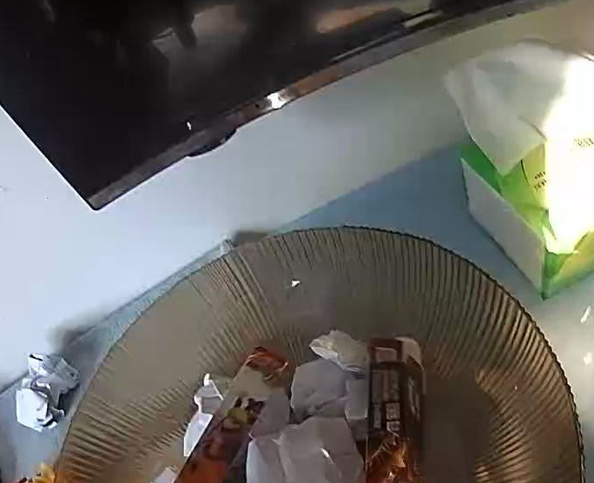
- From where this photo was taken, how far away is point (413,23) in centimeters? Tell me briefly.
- Maybe 24.4cm.
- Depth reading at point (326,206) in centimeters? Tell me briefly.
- It's roughly 42.3cm from the lens.
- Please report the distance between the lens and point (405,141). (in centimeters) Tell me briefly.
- 41.1cm from the camera.
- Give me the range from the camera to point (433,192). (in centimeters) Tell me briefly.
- About 38.5cm.
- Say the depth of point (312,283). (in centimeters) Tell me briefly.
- I'd say 31.1cm.
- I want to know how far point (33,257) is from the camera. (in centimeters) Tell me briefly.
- Point (33,257) sits about 39.0cm away.
